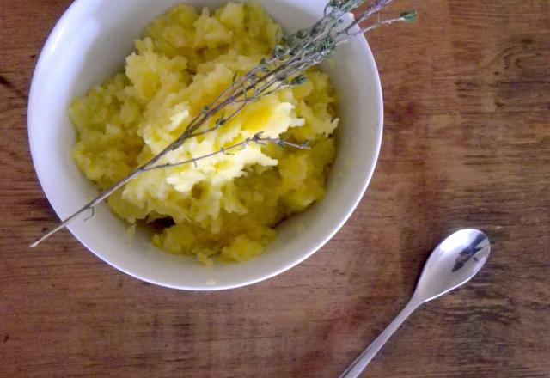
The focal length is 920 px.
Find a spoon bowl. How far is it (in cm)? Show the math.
Pixel: (453, 264)
Edges: (417, 297), (484, 234)
Size in pixels = √((484 − 417)² + (297 − 234)²) = 92 px
Actual size ≈ 4.4 cm
Depth = focal length × actual size / size in pixels = 920 × 4.4 / 92 = 44.0 cm
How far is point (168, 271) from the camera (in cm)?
39.9
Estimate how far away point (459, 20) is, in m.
0.448
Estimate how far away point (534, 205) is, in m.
0.449
